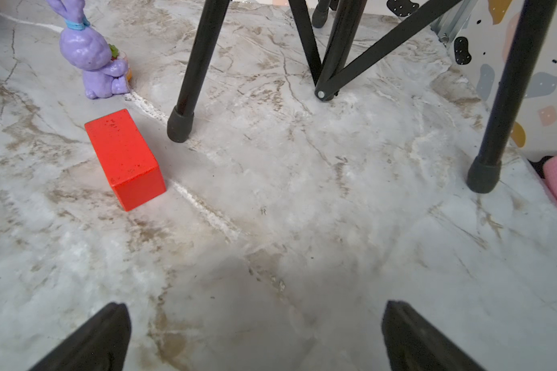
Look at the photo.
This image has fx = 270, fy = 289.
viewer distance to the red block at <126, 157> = 16 cm
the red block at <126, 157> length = 6 cm
